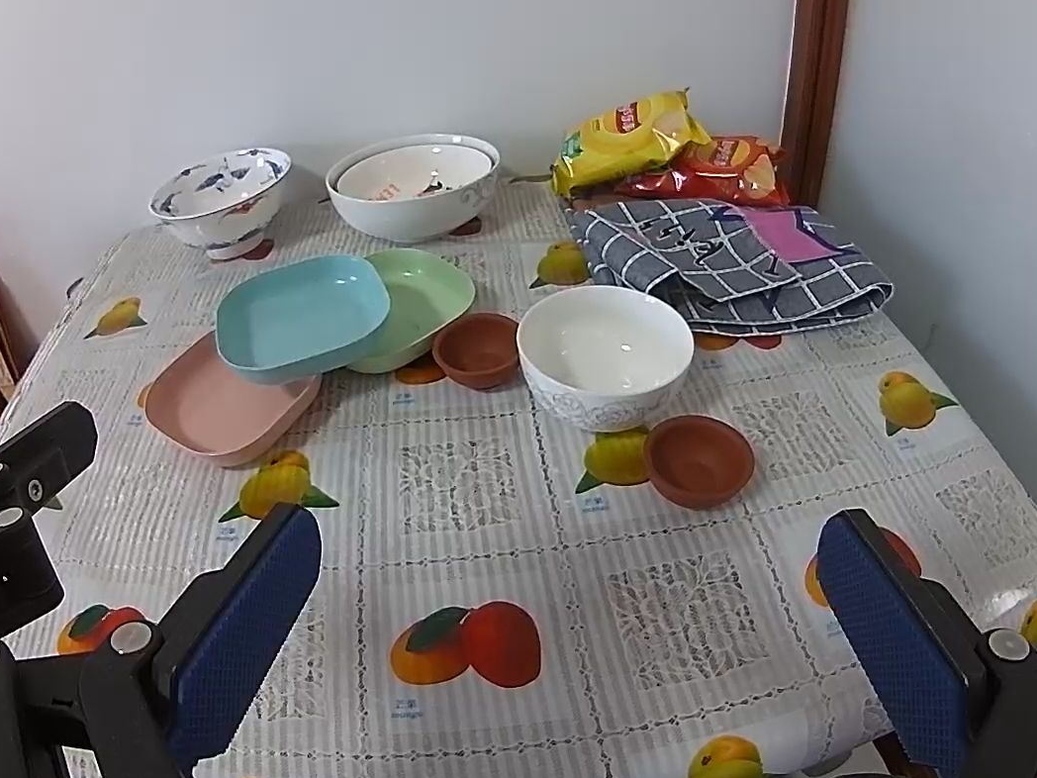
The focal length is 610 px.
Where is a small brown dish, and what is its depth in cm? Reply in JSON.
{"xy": [697, 458], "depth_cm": 40.0}
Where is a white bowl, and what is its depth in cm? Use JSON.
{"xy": [604, 355], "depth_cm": 46.5}
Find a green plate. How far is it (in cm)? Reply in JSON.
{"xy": [433, 293], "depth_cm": 55.8}
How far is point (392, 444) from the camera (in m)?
0.419
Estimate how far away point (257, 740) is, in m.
0.244
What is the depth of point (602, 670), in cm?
29.5
